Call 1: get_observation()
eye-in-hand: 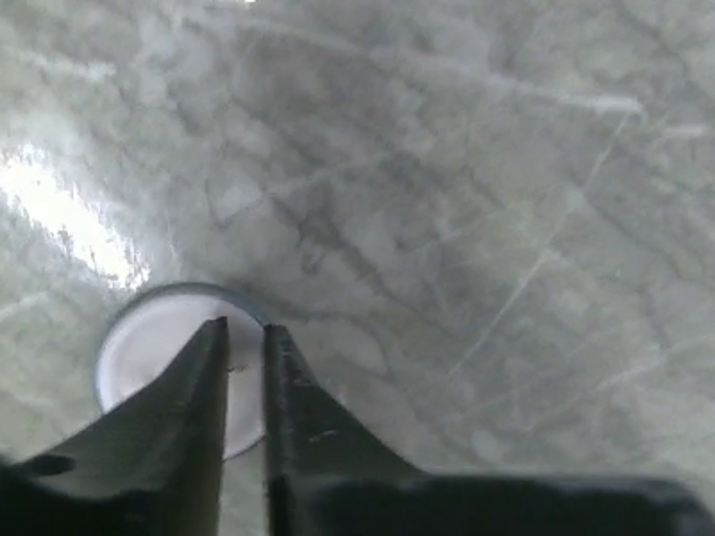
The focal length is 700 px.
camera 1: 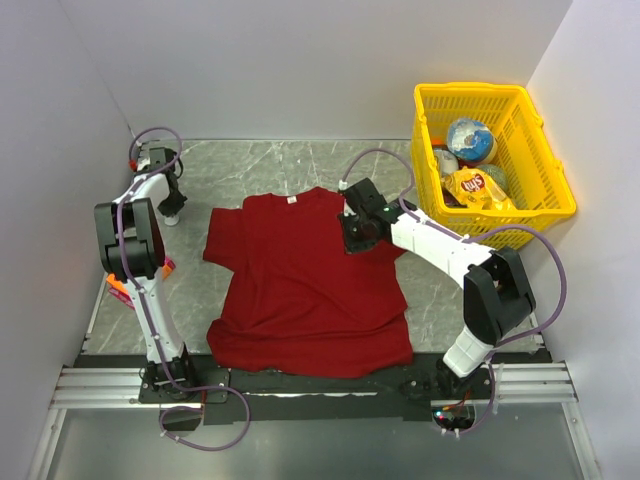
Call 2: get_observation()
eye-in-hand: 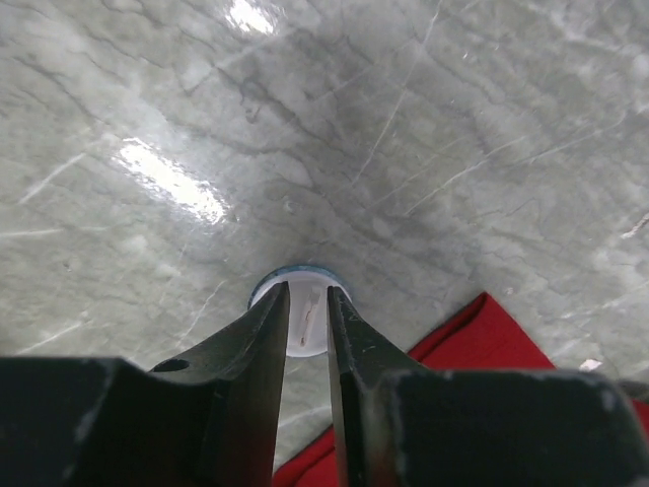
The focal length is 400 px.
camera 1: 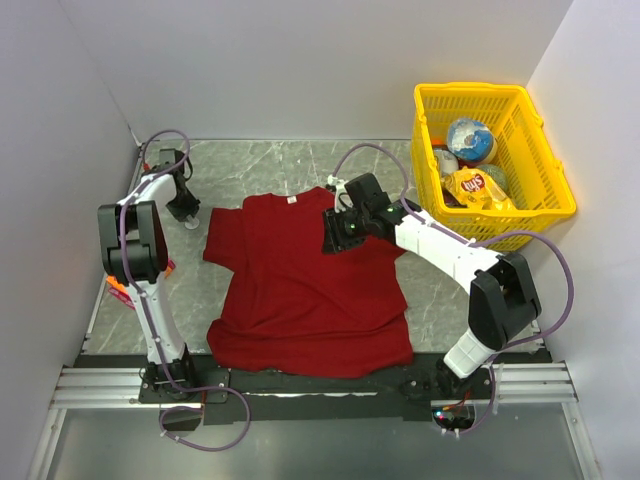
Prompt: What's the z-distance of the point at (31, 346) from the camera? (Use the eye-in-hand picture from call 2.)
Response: about 16.1 cm

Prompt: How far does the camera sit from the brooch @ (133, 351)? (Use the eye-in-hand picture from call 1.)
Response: about 15.1 cm

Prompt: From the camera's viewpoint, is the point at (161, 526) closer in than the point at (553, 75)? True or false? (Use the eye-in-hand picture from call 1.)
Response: true

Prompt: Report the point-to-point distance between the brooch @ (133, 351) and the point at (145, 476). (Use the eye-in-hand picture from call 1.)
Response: about 8.7 cm

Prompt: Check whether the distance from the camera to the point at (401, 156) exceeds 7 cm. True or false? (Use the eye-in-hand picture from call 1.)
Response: true

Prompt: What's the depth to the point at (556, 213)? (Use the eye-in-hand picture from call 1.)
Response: about 15.3 cm

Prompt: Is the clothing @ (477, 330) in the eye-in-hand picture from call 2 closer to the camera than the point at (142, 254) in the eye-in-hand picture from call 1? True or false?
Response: false

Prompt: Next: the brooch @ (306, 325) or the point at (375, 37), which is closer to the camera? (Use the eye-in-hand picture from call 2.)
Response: the point at (375, 37)

